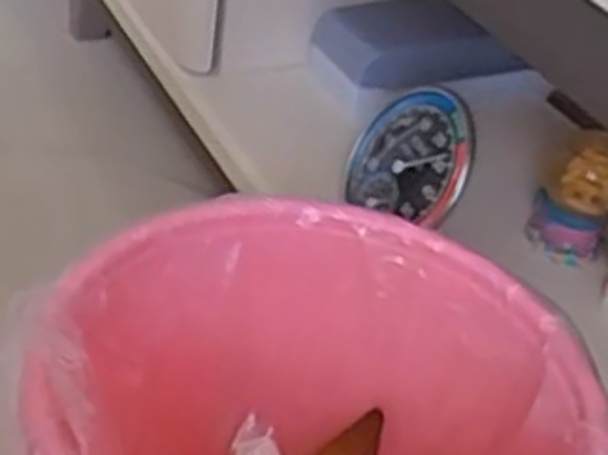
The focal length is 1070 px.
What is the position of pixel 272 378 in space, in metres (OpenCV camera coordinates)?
(-0.019, 0.088, 0.622)

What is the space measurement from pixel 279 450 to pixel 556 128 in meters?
0.344

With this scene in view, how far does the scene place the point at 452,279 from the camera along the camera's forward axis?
57.6cm

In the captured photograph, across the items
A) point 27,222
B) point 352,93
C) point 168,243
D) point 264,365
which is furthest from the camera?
point 27,222

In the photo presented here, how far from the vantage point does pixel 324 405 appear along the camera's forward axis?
626mm

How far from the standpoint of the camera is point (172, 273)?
56.0 centimetres

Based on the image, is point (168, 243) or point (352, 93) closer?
point (168, 243)

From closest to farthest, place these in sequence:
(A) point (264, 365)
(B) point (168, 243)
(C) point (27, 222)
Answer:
(B) point (168, 243)
(A) point (264, 365)
(C) point (27, 222)

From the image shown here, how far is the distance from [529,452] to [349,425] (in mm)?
141

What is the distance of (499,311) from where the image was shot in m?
0.562

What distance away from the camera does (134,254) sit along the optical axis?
1.788ft

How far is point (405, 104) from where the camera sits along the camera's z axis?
2.633 feet

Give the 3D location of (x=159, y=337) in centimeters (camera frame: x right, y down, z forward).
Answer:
(-7.8, 6.0, 57.6)

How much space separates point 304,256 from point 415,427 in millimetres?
114

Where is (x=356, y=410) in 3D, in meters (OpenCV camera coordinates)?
(0.030, 0.106, 0.624)

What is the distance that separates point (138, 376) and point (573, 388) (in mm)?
221

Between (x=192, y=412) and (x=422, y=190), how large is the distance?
0.831 ft

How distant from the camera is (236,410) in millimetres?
622

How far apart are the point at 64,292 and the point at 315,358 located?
0.178m

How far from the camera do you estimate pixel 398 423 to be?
0.613 metres

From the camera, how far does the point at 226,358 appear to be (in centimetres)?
61.1

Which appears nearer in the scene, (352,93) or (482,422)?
(482,422)

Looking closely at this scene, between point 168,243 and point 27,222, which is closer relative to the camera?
point 168,243
